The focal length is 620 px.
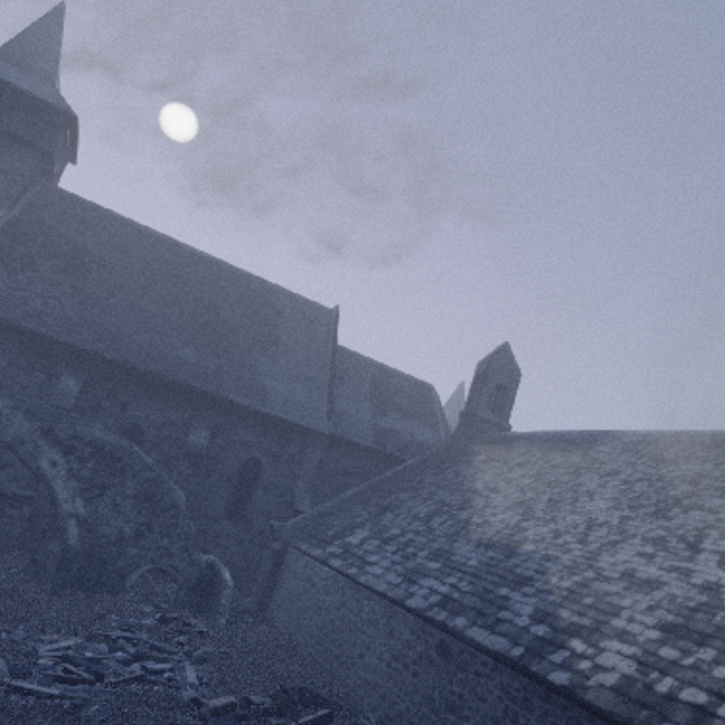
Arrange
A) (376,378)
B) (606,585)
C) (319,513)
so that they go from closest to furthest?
(606,585) → (319,513) → (376,378)

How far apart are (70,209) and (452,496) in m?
18.9

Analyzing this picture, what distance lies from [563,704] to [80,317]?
20.8 meters

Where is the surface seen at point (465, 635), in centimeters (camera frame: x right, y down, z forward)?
(186, 497, 1056)

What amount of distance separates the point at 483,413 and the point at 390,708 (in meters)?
14.4

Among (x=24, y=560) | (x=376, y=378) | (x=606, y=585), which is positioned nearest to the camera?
(x=606, y=585)

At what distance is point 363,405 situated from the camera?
92.4 feet

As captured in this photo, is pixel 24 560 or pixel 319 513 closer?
pixel 24 560

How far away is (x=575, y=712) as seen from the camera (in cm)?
793

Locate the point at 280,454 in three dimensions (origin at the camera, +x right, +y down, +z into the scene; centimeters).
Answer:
(-309, 376, 2492)

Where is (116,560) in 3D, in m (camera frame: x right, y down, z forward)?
(-6.78, 5.69, 18.21)

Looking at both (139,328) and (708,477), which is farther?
(139,328)

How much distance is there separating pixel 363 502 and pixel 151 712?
485 inches

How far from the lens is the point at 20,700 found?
31.6 feet

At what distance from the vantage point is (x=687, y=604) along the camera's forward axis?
858 centimetres

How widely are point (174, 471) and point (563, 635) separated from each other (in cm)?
1725

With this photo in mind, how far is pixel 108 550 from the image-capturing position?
18.2 meters

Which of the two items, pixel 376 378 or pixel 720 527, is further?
pixel 376 378

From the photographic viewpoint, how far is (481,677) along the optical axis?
10.0 meters

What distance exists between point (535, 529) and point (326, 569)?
23.1 ft

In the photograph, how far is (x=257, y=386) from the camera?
2534 cm

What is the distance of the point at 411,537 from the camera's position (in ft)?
55.0

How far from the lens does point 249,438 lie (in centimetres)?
2457
